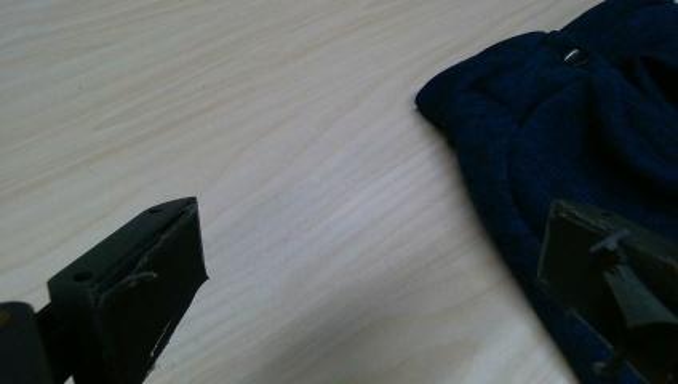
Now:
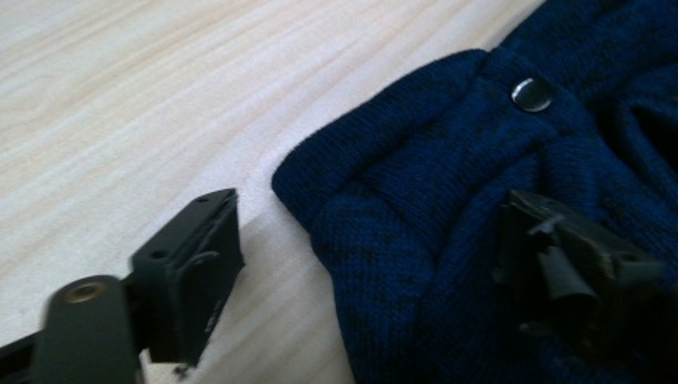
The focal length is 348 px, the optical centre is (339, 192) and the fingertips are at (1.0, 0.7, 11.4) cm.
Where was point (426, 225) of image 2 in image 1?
[515, 104]
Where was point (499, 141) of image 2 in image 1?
[556, 74]
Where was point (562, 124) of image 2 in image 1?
[594, 70]
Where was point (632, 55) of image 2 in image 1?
[642, 35]
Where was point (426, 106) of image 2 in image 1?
[511, 55]
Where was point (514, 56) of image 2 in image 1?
[564, 35]
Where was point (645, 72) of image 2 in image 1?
[650, 46]
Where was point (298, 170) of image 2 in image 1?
[438, 84]
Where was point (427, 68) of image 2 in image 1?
[511, 39]
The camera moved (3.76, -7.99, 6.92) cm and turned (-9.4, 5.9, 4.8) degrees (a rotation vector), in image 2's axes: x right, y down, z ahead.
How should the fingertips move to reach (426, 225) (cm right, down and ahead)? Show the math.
Same point in image 1: (515, 104)
Lens distortion: small
With the camera's turn undone = (515, 104) rotated by (9.4, -5.9, -4.8) degrees = (471, 32)
Parallax in y = 32 - 225 = -193 px
Pixels from centre = 32 - 192 = -160 px
Depth = (focal length × move down - pixels from centre × move ahead) / parallax = (348 × (-7.99) - (-160) × 6.92) / (-193) = (-2780.52 - (-1107.2)) / (-193) = -1673.32 / (-193) = 8.7 cm
Right of the camera = (x - centre x) × depth / focal length = (426 - 339) × 8.7 / 348 = 2.2 cm
Down from the camera = (y - centre y) × depth / focal length = (225 - 192) × 8.7 / 348 = 0.8 cm
Offset = (right, down, depth) - fingertips = (2.2, 0.8, 8.7) - (1.0, 0.7, 11.4) = (1.2, 0.1, -2.7) cm
Would closing now pinch that exact spot? maybe
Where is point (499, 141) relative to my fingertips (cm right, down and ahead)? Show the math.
Same point in image 1: (556, 74)
Lens distortion: small
With the camera's turn undone = (556, 74) rotated by (9.4, -5.9, -4.8) degrees = (510, -2)
Parallax in y = -2 - 141 = -143 px
Pixels from centre = -2 - 192 = -194 px
Depth = (focal length × move down - pixels from centre × move ahead) / parallax = (348 × (-7.99) - (-194) × 6.92) / (-143) = (-2780.52 - (-1342.48)) / (-143) = -1438.04 / (-143) = 10.1 cm
Right of the camera = (x - centre x) × depth / focal length = (499 - 339) × 10.1 / 348 = 4.6 cm
Down from the camera = (y - centre y) × depth / focal length = (141 - 192) × 10.1 / 348 = -1.5 cm
Offset = (right, down, depth) - fingertips = (4.6, -1.5, 10.1) - (1.0, 0.7, 11.4) = (3.6, -2.2, -1.3) cm
Would closing now pinch that exact spot? no
